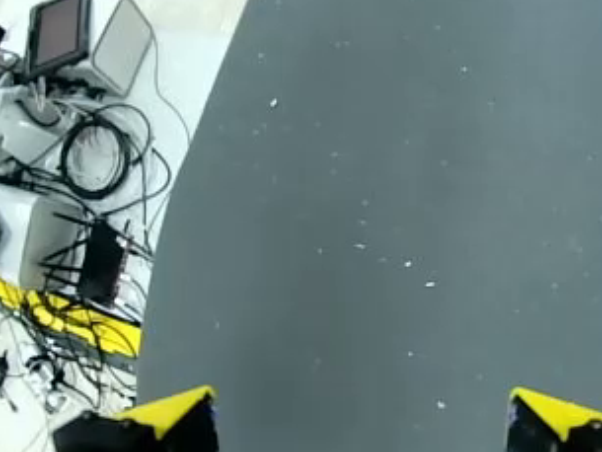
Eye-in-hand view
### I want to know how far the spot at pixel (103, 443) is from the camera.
6.8 cm

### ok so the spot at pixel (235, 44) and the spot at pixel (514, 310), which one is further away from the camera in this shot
The spot at pixel (235, 44)

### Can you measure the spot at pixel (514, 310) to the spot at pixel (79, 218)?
103.7 cm

